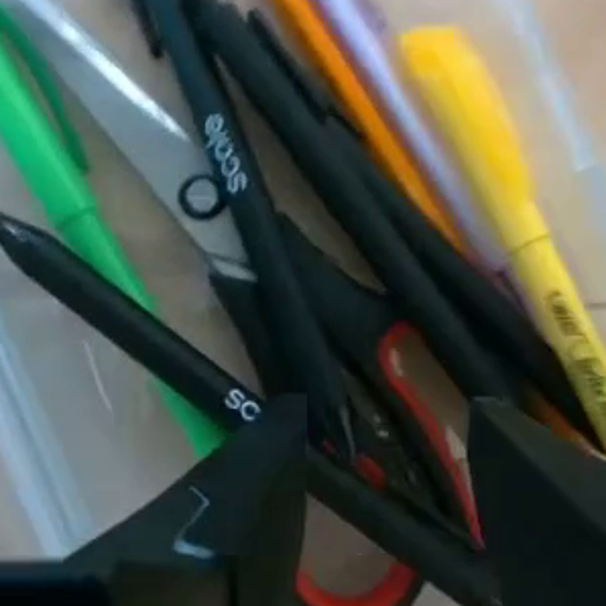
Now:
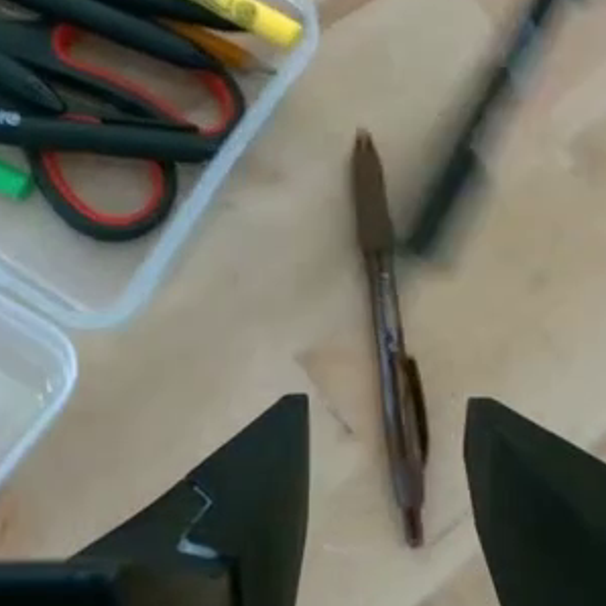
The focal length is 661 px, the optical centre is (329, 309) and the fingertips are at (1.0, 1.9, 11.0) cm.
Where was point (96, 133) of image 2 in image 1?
[376, 504]
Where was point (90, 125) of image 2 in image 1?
[374, 488]
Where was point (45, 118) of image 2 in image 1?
[330, 462]
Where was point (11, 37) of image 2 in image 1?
[337, 298]
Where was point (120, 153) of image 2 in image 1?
[386, 546]
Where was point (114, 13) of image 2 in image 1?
[466, 336]
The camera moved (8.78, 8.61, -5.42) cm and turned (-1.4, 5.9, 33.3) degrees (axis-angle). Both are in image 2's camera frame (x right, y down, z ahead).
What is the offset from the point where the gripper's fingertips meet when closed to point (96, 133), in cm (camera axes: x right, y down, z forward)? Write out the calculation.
In image 1: (376, 504)
Lens distortion: small
Without the rotation = (376, 504) rotated by (1.4, -5.9, -33.3) degrees = (405, 448)
Disparity in y = 448 - 133 = 315 px
Pixels from centre = 448 - 309 = 139 px
Depth = (focal length * move down - pixels from centre * move ahead) / disparity = (661 * 8.61 - 139 * (-5.42)) / 315 = (5691.21 - (-753.38)) / 315 = 6444.59 / 315 = 20.5 cm
Right of the camera = (x - centre x) * depth / focal length = (96 - 329) * 20.5 / 661 = -7.2 cm
Down from the camera = (y - centre y) * depth / focal length = (133 - 309) * 20.5 / 661 = -5.5 cm
Offset = (right, down, depth) - fingertips = (-7.2, -5.5, 20.5) - (1.0, 1.9, 11.0) = (-8.2, -7.4, 9.5) cm
If I closed now, would that point be between the fingertips? no
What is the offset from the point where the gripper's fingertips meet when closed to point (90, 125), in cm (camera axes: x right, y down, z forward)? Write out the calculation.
In image 1: (374, 488)
Lens distortion: small
Without the rotation = (374, 488) rotated by (1.4, -5.9, -33.3) degrees = (395, 436)
Disparity in y = 436 - 125 = 311 px
Pixels from centre = 436 - 309 = 127 px
Depth = (focal length * move down - pixels from centre * move ahead) / disparity = (661 * 8.61 - 127 * (-5.42)) / 311 = (5691.21 - (-688.34)) / 311 = 6379.55 / 311 = 20.5 cm
Right of the camera = (x - centre x) * depth / focal length = (90 - 329) * 20.5 / 661 = -7.4 cm
Down from the camera = (y - centre y) * depth / focal length = (125 - 309) * 20.5 / 661 = -5.7 cm
Offset = (right, down, depth) - fingertips = (-7.4, -5.7, 20.5) - (1.0, 1.9, 11.0) = (-8.4, -7.6, 9.5) cm
If I closed now, would that point be between the fingertips? no
